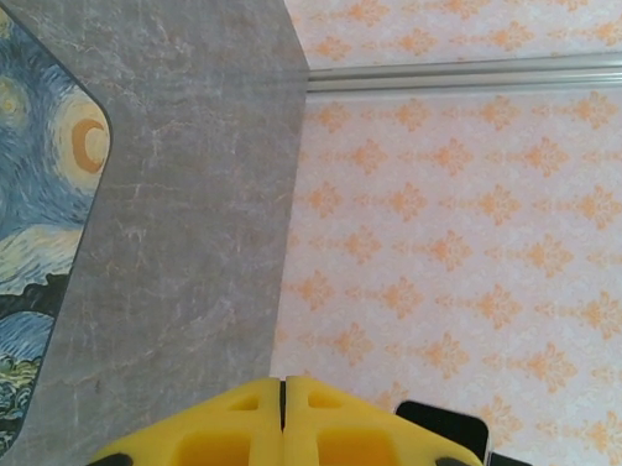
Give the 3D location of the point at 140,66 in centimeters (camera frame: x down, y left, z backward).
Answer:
(-11.4, 11.7, -32.3)

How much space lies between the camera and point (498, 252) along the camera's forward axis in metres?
0.682

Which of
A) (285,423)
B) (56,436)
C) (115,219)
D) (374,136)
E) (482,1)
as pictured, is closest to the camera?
(285,423)

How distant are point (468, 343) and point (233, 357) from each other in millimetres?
326

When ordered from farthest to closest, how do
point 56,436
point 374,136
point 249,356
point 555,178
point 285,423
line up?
point 374,136 > point 555,178 > point 249,356 > point 56,436 > point 285,423

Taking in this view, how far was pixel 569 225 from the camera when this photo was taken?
672 mm

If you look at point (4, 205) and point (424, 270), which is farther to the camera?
point (424, 270)

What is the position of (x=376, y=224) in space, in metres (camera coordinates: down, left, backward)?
(-0.013, -0.096, -0.729)

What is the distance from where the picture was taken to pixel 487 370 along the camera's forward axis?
2.119ft

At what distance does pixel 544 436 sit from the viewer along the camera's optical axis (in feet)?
2.012

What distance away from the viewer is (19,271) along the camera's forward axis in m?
0.144

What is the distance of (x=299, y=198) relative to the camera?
30.03 inches

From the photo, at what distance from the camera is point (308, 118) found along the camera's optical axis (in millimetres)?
797

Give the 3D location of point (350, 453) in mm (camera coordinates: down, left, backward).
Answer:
(33, -6, -73)

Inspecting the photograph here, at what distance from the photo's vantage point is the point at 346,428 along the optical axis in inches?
2.85

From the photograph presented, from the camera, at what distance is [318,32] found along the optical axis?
27.68 inches

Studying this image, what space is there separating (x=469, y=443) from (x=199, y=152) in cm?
30.2

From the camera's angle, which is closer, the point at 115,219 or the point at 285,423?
the point at 285,423

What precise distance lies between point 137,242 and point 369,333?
0.432 metres

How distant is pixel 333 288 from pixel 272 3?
392 mm

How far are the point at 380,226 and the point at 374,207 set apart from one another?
0.033 m

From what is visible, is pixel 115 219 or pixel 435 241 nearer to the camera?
pixel 115 219

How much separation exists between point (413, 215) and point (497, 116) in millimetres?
193
